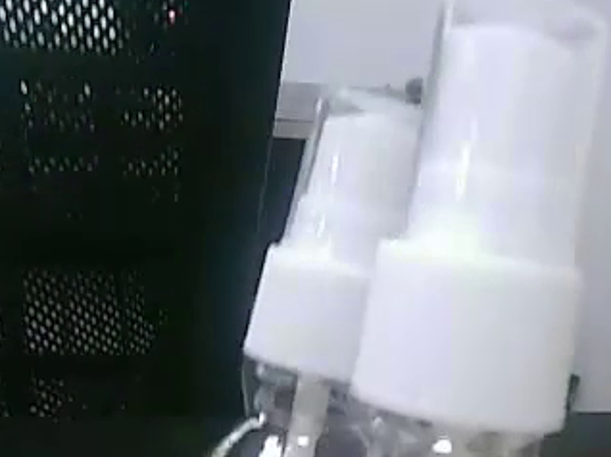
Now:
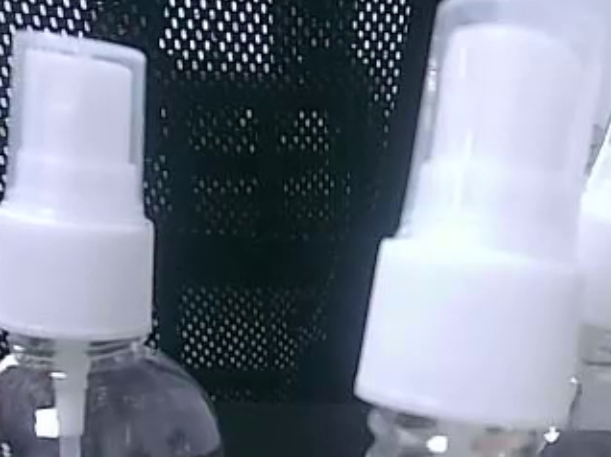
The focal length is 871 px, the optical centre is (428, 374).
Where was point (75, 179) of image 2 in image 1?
out of view
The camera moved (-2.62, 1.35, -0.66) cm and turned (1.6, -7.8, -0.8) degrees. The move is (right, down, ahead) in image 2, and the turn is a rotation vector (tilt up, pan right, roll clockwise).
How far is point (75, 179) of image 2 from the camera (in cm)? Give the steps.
Same point in image 1: out of view, so can't triangulate
Estimated depth ≈ 12.0 cm
